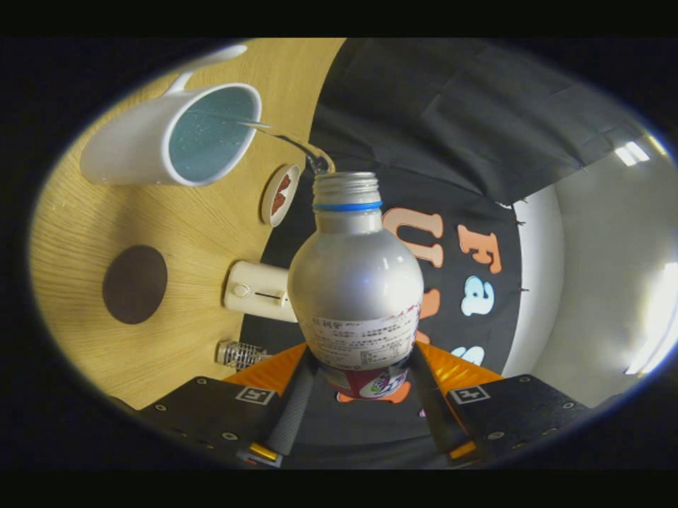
the point at column 352, row 288 further than 2.1 inches from cam -> yes
the wood-grain tabletop at column 195, row 226 further than 4.6 inches from cam -> yes
the point at column 207, row 249 further than 9 inches from cam -> yes
the point at column 364, row 228 further than 2.3 inches from cam -> yes
the point at column 241, row 191 further than 24 inches from cam -> no
the point at column 169, row 339 further than 20 inches from cam -> no
